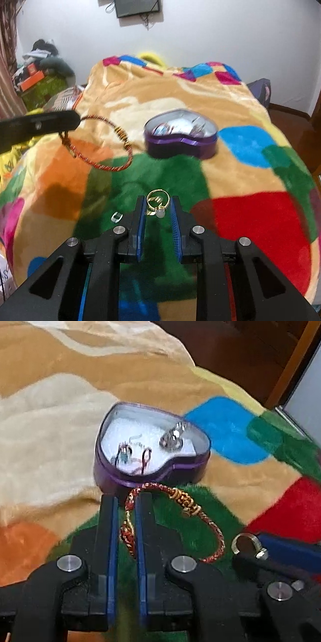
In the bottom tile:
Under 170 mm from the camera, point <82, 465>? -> No.
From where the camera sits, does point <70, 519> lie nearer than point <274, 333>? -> Yes.
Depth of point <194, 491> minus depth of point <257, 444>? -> -66 mm.
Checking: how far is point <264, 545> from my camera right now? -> 195 mm.
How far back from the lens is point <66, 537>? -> 218 mm.
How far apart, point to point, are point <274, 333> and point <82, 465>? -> 1976 mm.
